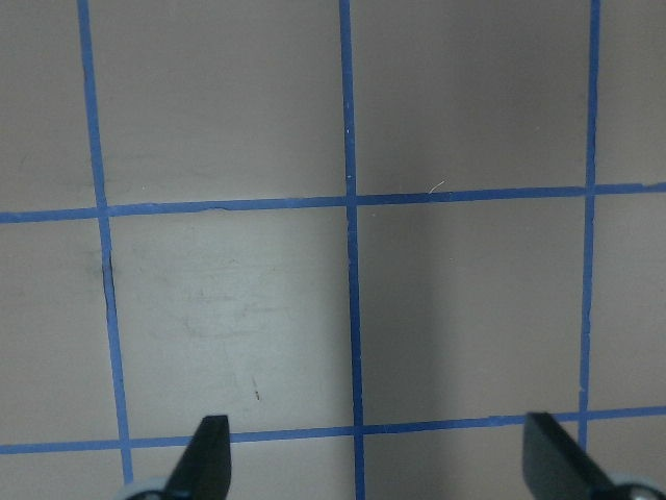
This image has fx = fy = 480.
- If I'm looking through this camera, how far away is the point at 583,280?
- Roughly 49.7 cm.
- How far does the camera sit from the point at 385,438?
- 50.8 cm from the camera.
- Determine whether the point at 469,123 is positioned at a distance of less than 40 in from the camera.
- yes
